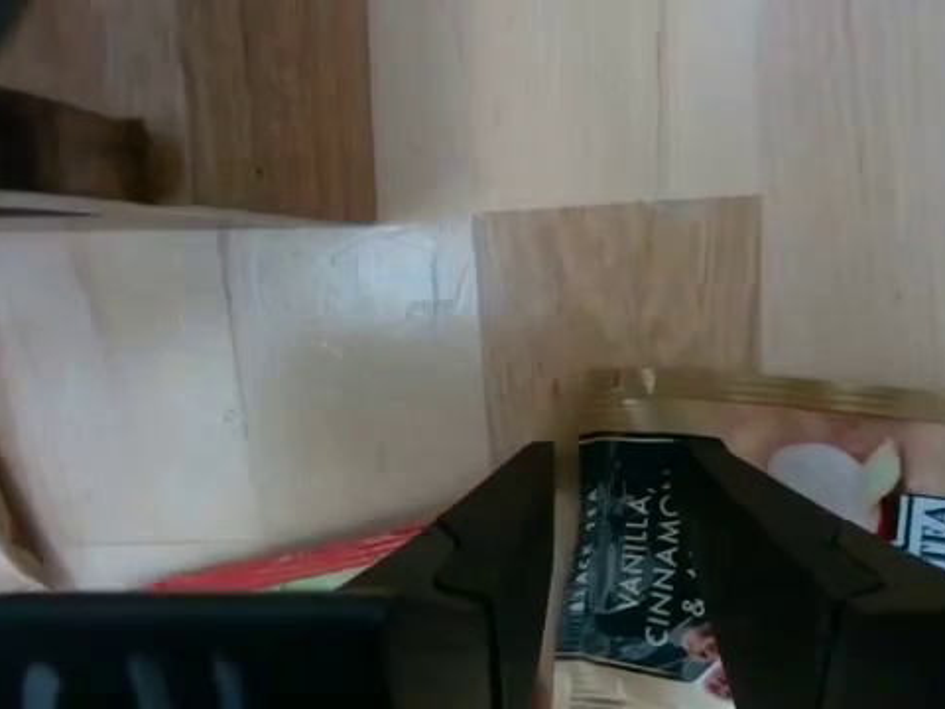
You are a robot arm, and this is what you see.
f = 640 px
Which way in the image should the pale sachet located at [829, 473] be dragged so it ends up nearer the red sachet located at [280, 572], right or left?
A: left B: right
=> A
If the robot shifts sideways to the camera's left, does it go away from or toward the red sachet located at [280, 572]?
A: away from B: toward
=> B
